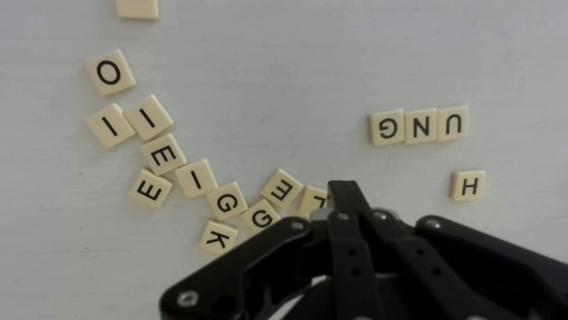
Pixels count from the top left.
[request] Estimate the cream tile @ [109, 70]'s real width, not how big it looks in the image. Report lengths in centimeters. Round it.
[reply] Just about 2 centimeters.
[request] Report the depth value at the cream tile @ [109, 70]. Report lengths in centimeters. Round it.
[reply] It's roughly 16 centimeters from the lens.
